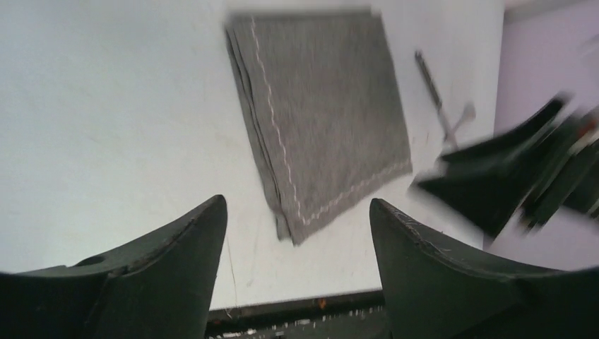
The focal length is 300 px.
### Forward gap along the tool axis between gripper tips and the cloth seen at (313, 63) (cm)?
25.5 cm

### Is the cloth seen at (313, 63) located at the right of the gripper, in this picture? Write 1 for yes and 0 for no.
1

